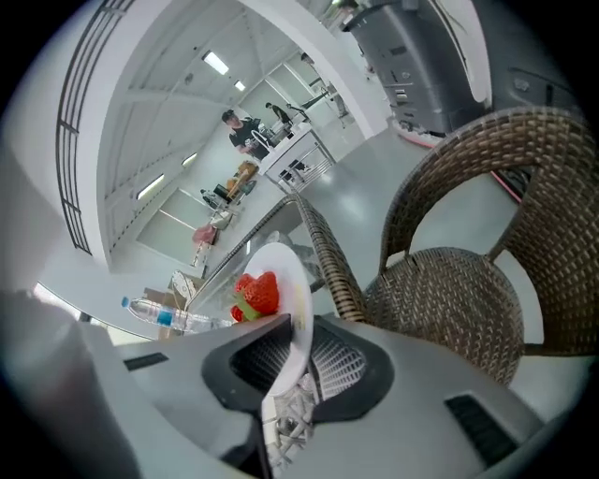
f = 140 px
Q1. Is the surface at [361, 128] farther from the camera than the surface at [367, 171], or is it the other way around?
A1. The surface at [361, 128].

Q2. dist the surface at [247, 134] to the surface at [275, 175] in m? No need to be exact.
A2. 0.9 m.

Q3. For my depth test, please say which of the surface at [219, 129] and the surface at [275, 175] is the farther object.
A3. The surface at [219, 129].

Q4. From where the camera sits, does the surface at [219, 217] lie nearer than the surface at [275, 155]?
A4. No.

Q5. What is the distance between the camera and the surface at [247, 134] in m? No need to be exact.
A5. 1.6 m.

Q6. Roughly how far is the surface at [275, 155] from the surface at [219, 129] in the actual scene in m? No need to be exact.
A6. 4.8 m.

